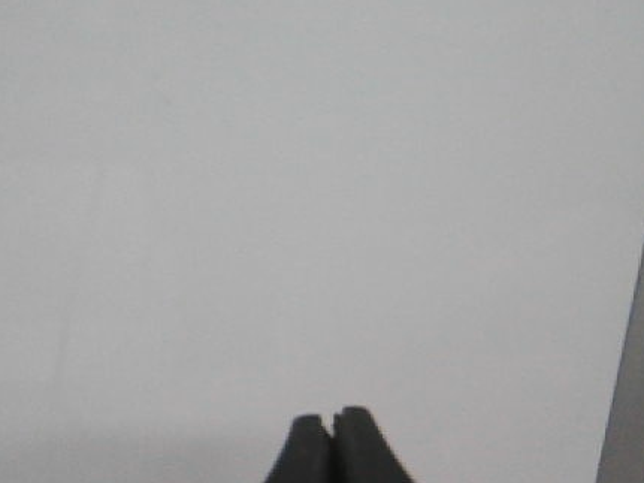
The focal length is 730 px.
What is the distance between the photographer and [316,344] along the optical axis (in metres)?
0.248

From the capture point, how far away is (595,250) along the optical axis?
0.818 feet

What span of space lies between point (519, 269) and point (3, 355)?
17.0 cm

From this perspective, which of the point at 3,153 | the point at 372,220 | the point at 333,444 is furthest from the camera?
the point at 372,220

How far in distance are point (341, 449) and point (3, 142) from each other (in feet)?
0.526

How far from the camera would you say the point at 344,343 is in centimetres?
24.9

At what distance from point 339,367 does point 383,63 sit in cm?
10.2

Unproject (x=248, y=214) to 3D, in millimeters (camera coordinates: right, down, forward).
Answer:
(-23, -8, 230)

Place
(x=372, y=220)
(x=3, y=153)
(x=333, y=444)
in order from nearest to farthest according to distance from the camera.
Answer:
(x=333, y=444) → (x=3, y=153) → (x=372, y=220)

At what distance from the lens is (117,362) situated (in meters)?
0.240

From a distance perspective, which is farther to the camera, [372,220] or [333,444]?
[372,220]

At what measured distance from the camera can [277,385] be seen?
0.251 meters

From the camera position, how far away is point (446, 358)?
25.6cm

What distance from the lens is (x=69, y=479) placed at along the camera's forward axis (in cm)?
25.2

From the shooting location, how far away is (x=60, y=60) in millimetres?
210

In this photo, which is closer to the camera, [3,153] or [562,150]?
[3,153]

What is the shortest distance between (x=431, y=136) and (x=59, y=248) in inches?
4.71

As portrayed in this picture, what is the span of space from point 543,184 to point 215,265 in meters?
0.109

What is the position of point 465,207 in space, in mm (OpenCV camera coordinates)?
(47, -11, 238)

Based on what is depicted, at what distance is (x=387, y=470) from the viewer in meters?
0.091

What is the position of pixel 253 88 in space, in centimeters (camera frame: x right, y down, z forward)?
(-2.0, -4.5, 21.8)

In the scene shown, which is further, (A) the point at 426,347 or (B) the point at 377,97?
(A) the point at 426,347

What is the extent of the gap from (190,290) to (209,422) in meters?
0.049
